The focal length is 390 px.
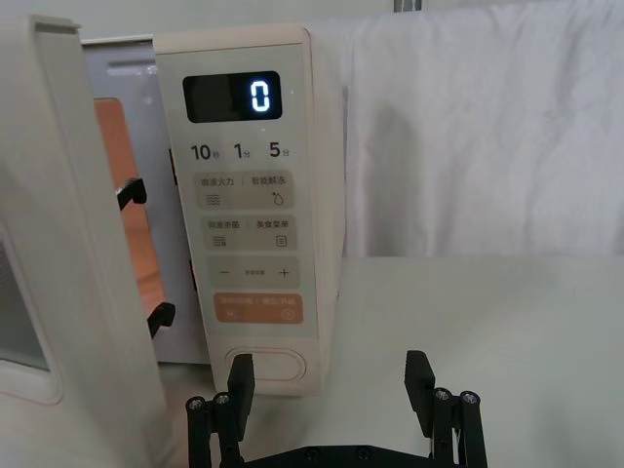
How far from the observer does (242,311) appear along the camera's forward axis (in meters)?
0.25

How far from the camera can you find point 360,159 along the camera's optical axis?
1.823ft

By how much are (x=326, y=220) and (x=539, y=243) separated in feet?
1.48

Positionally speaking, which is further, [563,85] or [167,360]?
[563,85]

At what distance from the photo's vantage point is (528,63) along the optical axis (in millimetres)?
486

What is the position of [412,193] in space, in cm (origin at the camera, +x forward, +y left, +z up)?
(56.6, -15.0, 6.3)

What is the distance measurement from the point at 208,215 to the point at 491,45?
448 mm

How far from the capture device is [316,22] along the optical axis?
1.667 ft

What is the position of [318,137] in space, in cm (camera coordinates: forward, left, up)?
(22.1, -0.4, 5.7)

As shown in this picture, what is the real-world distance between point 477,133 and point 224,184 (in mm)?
426

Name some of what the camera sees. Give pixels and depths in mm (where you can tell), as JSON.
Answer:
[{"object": "orange key", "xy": [258, 308], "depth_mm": 252}, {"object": "latch hooks", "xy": [163, 316]}, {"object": "display", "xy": [231, 96], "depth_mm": 203}, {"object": "button", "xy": [265, 367], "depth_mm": 271}]

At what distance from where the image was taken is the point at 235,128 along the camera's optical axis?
20.9cm

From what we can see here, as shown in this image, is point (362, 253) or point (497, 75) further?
point (362, 253)

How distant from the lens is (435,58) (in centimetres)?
49.5

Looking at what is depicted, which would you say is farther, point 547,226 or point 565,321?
point 547,226

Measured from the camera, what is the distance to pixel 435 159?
54.4 cm

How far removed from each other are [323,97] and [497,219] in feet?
1.38

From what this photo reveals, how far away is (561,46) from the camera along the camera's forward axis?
47.4 centimetres
